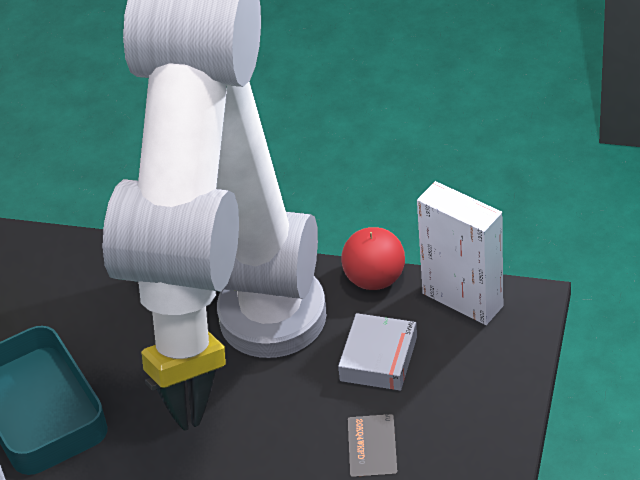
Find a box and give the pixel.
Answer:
(378, 351)

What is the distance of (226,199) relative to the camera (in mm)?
1748

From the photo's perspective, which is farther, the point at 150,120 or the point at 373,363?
the point at 373,363

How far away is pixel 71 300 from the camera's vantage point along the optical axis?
224.6 cm

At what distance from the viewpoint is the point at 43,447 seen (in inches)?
80.15

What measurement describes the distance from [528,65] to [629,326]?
699 mm

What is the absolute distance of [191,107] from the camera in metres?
1.716

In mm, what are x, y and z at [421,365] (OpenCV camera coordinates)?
(122, 151, 2125)

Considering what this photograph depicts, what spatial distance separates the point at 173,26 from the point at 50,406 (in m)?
0.618

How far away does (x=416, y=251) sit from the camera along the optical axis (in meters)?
3.158

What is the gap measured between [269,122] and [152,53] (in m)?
1.720

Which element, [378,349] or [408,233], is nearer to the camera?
[378,349]

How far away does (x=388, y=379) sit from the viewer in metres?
2.090

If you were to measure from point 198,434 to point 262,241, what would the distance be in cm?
24.8

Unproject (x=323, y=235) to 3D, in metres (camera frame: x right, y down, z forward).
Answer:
(0.006, -0.008, 3.205)

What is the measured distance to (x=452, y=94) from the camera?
3.441 meters

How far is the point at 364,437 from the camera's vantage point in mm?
2056

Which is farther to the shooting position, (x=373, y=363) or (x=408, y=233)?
(x=408, y=233)

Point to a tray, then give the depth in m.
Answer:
[45,402], 2.129 m
